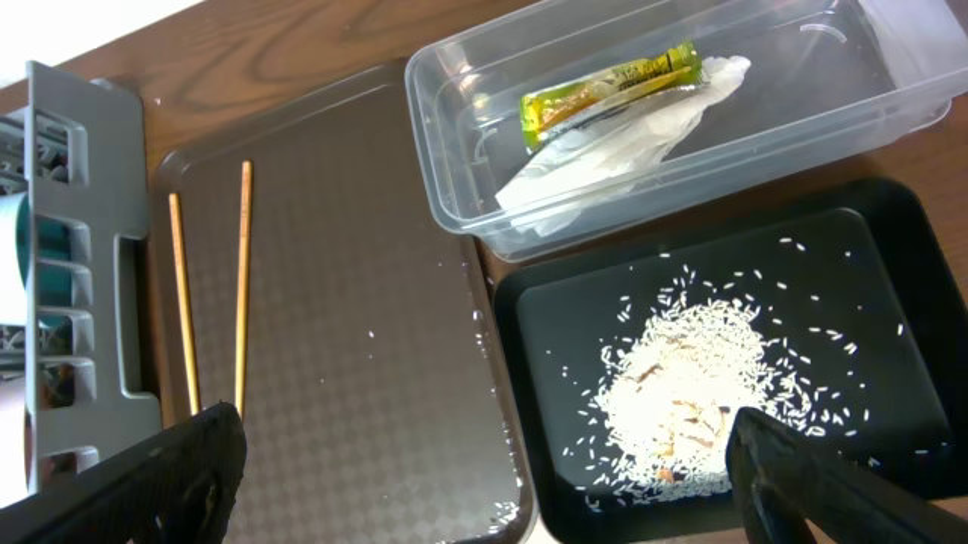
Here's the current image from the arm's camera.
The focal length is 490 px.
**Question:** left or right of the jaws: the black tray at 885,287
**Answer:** right

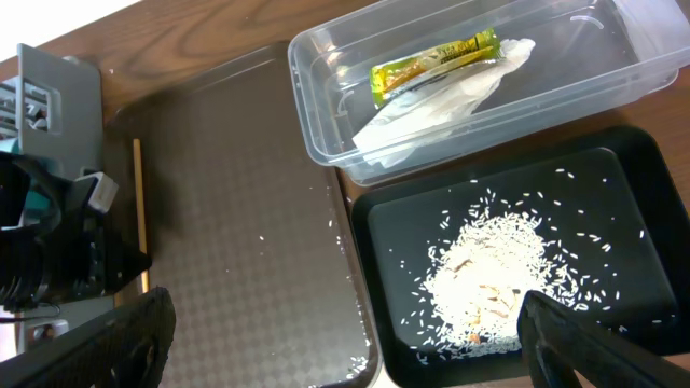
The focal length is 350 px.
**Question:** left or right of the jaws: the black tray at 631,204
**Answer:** right

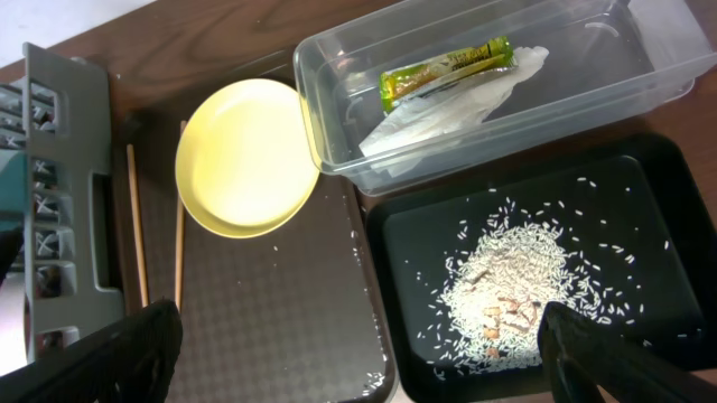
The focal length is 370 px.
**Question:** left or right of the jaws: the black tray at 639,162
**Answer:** right

